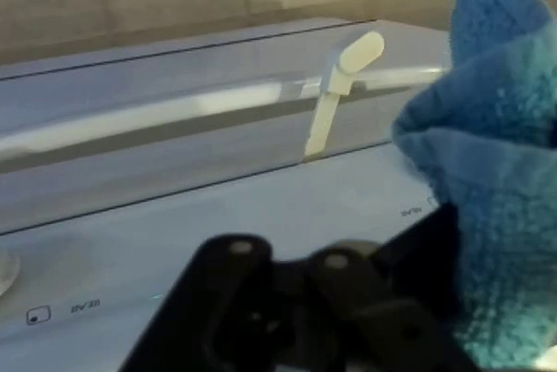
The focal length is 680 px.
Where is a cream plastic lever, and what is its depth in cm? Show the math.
Pixel: (357, 53)
Endpoints: (308, 131), (370, 30)
Size in pixels = √((370 − 308)² + (131 − 30)²) = 119 px
True size ≈ 6.7 cm
Distance from the camera = focal length × true size ÷ size in pixels = 680 × 6.7 ÷ 119 = 38.3 cm
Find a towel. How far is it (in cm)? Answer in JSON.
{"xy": [500, 147], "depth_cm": 13.5}
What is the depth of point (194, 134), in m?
0.468
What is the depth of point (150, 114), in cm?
38.0
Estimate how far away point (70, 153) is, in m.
0.456
